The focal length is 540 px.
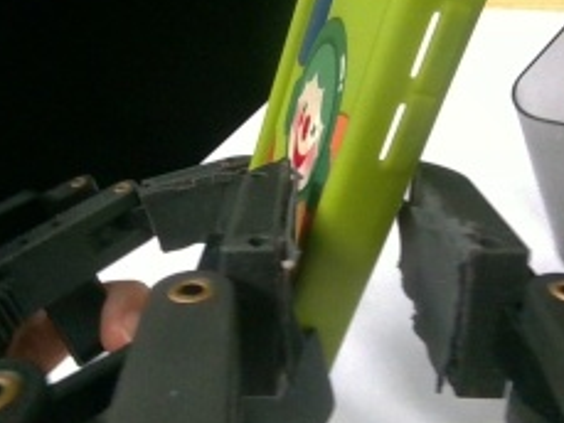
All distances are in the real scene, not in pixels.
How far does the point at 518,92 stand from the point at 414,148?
0.426ft

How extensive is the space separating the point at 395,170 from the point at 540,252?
0.202 meters

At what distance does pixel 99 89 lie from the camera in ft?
3.009

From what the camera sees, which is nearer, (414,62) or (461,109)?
(414,62)

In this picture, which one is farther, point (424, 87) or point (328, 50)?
point (328, 50)

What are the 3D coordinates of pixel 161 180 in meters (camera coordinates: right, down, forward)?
(-0.040, -0.010, 0.177)

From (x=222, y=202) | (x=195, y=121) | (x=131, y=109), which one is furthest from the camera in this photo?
(x=195, y=121)

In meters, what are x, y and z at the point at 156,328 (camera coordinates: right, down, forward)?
(-0.015, 0.014, 0.065)

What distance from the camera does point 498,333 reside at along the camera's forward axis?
7.7cm

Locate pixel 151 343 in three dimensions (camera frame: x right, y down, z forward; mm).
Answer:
(-15, 15, 63)

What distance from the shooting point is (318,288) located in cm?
10.6

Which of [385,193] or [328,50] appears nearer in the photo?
[385,193]

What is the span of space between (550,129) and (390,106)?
0.121 m

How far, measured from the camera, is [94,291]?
165 millimetres

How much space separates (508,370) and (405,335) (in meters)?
0.198

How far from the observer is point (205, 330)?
0.065 m

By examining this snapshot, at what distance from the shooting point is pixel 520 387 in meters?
0.073

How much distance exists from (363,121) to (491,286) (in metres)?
0.034

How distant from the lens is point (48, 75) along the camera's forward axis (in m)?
0.855

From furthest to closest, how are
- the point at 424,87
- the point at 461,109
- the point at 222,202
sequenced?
the point at 461,109 > the point at 222,202 > the point at 424,87

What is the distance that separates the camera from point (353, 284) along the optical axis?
106 millimetres

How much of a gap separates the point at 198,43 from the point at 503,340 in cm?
100.3

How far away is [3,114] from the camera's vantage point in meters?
0.836
